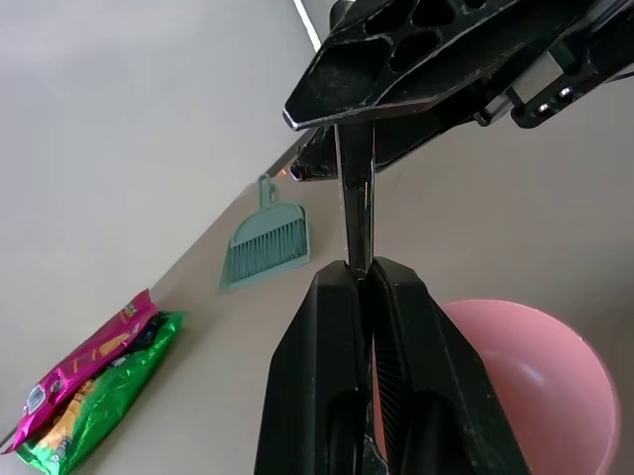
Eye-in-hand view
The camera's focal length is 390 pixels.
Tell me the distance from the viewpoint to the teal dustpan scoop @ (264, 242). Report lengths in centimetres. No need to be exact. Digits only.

56

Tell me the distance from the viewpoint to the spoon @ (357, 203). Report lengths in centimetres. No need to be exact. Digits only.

8

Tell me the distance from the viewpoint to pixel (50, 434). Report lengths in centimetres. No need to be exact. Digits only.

42

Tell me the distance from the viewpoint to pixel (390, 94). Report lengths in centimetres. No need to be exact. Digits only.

7

